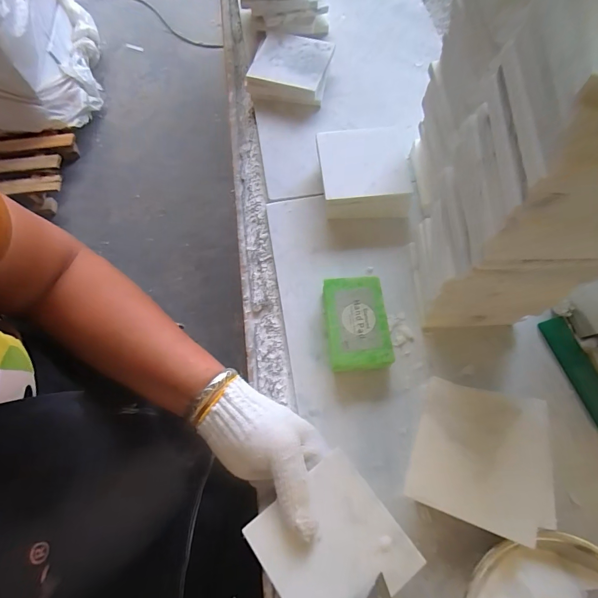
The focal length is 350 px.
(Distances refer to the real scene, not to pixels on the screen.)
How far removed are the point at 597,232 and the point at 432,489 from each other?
21.5 centimetres

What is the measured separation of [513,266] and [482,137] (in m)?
0.091

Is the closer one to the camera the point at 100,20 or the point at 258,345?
the point at 258,345

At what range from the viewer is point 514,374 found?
0.361 metres

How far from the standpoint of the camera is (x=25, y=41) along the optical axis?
46.80 inches

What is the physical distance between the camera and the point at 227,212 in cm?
143.1

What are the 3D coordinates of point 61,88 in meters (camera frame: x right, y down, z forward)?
(-0.935, -0.832, 1.390)

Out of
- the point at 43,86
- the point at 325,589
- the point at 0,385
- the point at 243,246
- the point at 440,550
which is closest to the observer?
the point at 0,385

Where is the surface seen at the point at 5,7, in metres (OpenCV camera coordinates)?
(-0.906, -0.900, 1.087)

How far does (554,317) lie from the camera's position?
0.375 metres

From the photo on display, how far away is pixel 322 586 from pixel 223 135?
1.666m

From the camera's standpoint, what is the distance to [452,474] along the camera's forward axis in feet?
0.934

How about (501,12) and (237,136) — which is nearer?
(501,12)

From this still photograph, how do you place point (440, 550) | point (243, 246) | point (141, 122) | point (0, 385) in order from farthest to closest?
point (141, 122), point (243, 246), point (440, 550), point (0, 385)

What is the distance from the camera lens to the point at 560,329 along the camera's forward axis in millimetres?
375

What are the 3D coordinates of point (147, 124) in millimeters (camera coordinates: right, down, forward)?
(-667, -771, 1555)

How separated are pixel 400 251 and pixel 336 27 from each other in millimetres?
406

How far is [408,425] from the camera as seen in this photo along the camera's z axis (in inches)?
13.52

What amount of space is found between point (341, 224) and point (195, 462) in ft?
1.155

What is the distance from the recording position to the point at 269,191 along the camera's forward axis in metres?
0.460

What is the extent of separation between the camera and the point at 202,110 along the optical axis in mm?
1642

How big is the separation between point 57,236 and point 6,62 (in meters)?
1.368
